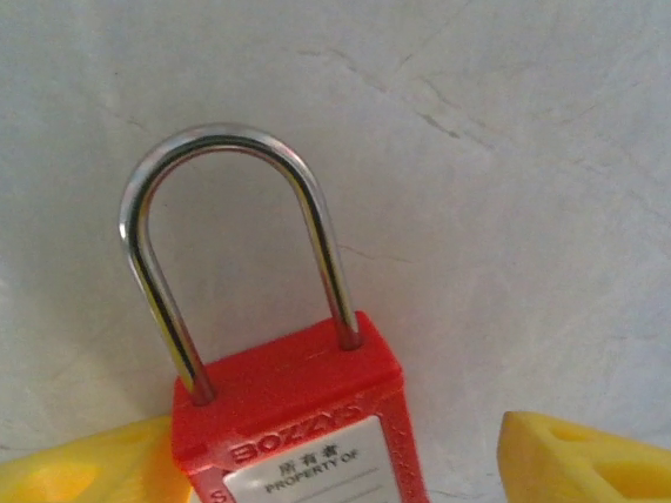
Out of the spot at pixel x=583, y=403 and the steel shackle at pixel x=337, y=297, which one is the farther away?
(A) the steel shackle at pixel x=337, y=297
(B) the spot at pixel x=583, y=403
(B)

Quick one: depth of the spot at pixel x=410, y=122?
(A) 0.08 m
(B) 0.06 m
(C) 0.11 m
(A)

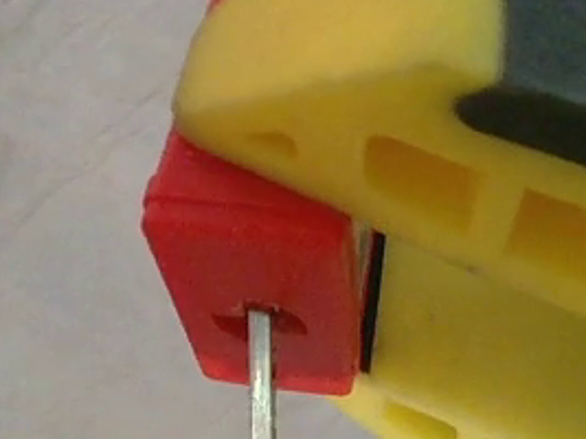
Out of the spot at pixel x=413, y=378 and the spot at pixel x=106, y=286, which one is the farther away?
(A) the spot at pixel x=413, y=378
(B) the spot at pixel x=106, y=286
(B)

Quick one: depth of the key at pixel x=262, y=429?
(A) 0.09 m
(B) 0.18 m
(A)

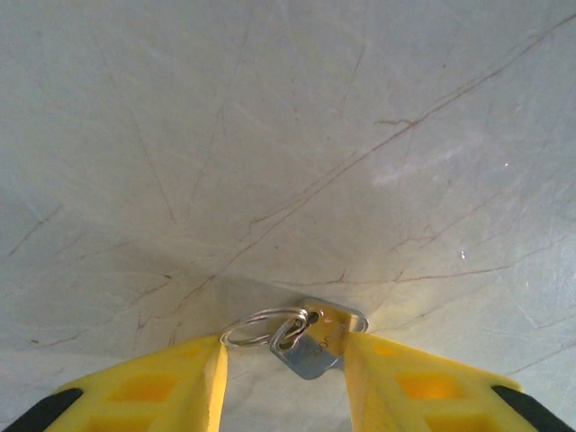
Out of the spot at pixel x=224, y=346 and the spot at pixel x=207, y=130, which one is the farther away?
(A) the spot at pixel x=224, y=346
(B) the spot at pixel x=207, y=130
(A)

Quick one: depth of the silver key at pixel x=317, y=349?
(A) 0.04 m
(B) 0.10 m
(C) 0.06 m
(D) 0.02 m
(B)

